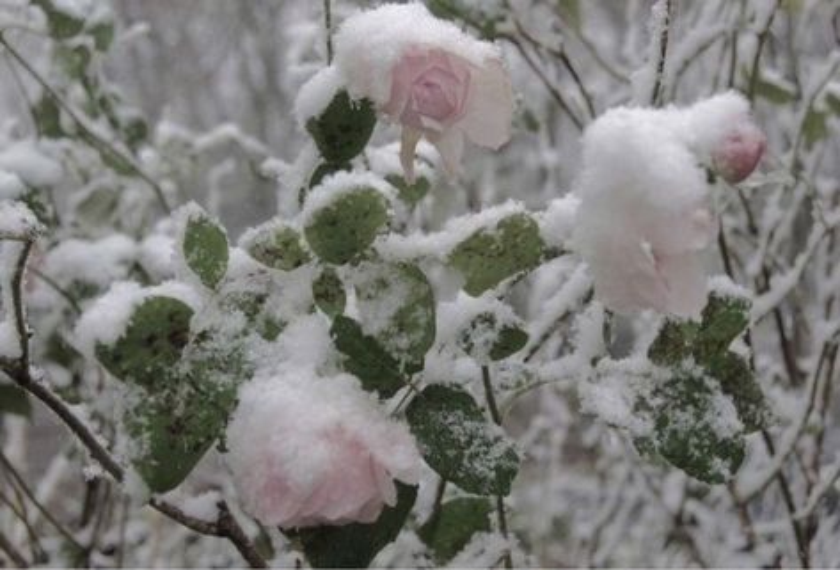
Camera distance of the snow-covered leaf seen at x=356, y=535? Answer in a sentence.
The photo places the snow-covered leaf seen at x=356, y=535 at a depth of 63cm.
The surface at x=320, y=283 is how far from the camera? Answer in a sentence.
The range from the camera to the surface at x=320, y=283 is 68cm.
delta depth the surface at x=700, y=414 vs the surface at x=622, y=183? Answer in a sentence.
Measured from the camera, the surface at x=700, y=414 sits behind the surface at x=622, y=183 by 9cm.
30cm — is the pink rose seen at x=316, y=451 closer than that to the camera?
no
How much distance separates the camera from the surface at x=382, y=386? Answer in a sentence.
From where the picture was taken, the surface at x=382, y=386 is about 65cm away.
